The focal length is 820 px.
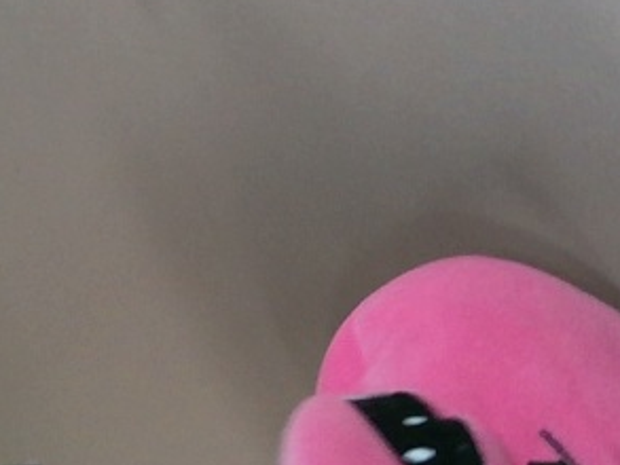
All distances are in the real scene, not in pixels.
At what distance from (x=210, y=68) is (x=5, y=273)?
0.204m

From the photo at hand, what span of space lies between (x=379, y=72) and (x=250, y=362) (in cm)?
17.0

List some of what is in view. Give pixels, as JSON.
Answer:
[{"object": "toy", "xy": [568, 451]}]

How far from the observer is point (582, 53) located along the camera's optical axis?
0.364m

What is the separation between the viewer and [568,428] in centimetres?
24.5

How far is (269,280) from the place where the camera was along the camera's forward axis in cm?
44.6

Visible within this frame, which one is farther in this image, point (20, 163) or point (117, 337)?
point (20, 163)

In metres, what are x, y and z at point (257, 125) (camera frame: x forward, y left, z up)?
(0.452, 0.029, 0.060)

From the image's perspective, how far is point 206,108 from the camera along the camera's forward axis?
0.470 m

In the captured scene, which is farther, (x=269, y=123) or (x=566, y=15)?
(x=269, y=123)

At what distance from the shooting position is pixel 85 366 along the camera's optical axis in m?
0.511

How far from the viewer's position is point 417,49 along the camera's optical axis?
0.405m

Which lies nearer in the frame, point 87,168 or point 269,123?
point 269,123

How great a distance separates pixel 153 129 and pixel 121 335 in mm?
124

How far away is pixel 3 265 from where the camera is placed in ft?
1.807

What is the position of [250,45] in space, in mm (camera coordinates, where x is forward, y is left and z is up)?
(456, 33, 105)

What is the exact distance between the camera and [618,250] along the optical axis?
0.355 m

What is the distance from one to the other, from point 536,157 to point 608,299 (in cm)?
7.1
